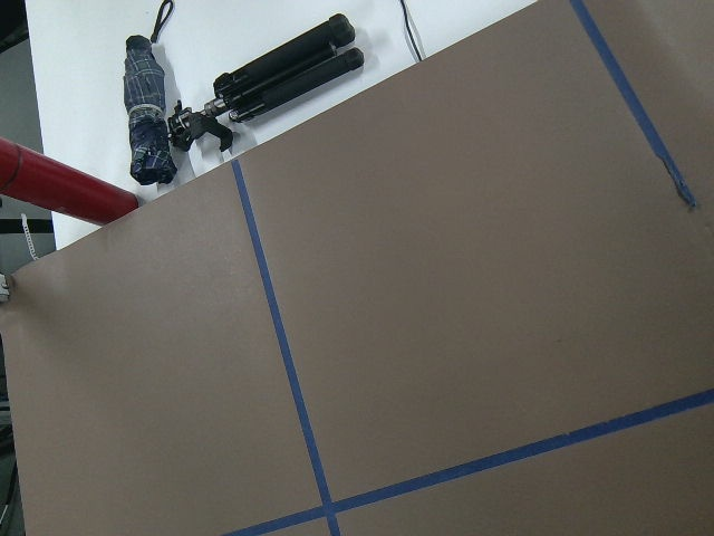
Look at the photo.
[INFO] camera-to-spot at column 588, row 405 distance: 17.4 inches.
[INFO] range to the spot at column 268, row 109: 28.1 inches.
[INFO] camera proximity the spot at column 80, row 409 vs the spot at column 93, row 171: The spot at column 80, row 409.
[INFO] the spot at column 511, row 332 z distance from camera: 18.6 inches.
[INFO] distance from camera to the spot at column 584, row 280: 18.1 inches.
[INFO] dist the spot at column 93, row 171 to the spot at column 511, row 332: 27.4 inches.
